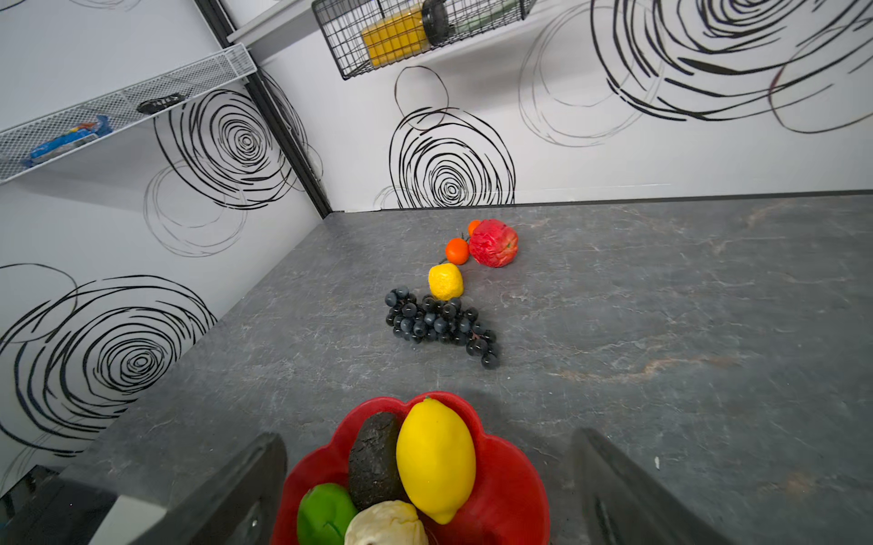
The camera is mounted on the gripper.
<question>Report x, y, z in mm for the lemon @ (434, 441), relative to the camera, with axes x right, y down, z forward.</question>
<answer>[6, 135, 258]</answer>
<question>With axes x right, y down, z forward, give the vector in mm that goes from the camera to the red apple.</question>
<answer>[103, -48, 459]</answer>
